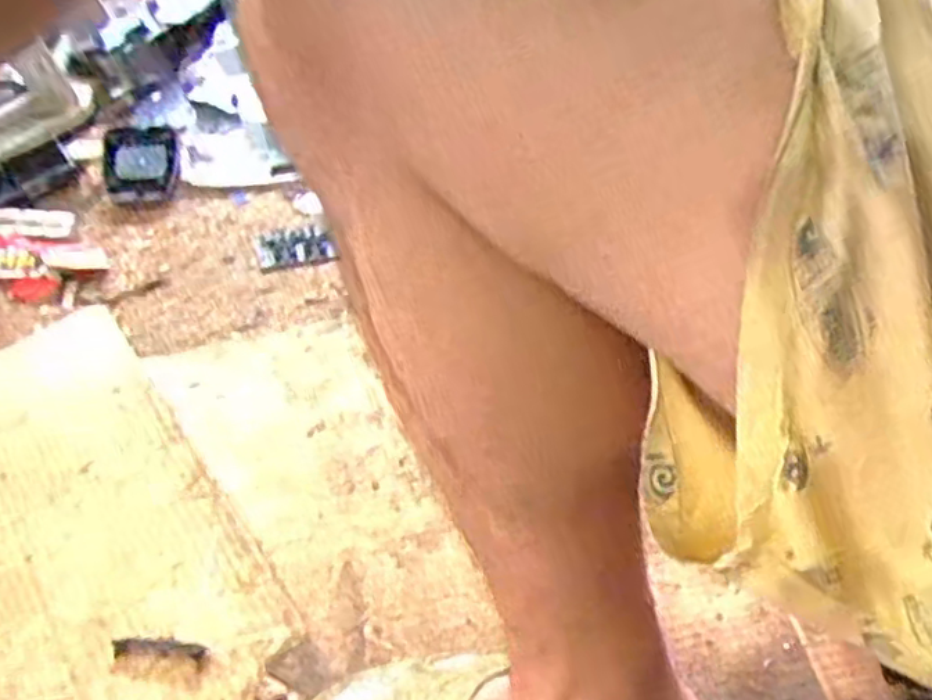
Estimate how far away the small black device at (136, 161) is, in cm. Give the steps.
Edges: (138, 127), (138, 205)
True span: about 9.1 cm
Span in pixels = 205 - 127 = 78 px
Focal length: about 820 px
Distance from the camera = focal length * true span / span in pixels = 820 * 9.1 / 78 = 95.7 cm
